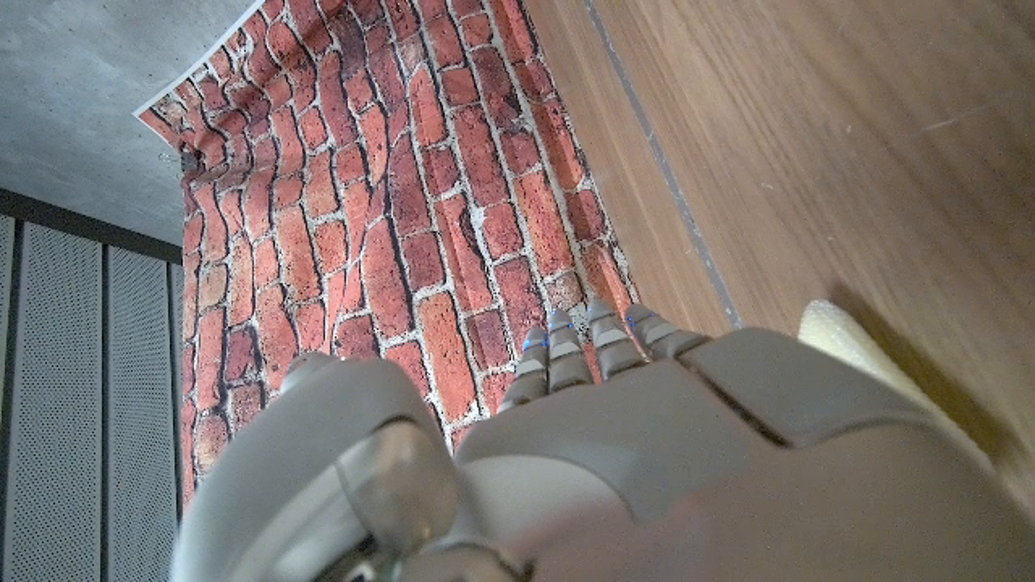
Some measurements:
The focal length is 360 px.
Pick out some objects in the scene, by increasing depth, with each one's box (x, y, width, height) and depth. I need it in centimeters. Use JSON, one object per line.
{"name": "pale yellow object", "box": [797, 301, 194, 169], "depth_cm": 15.6}
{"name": "red brick-pattern sheet", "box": [141, 0, 495, 500], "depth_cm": 61.6}

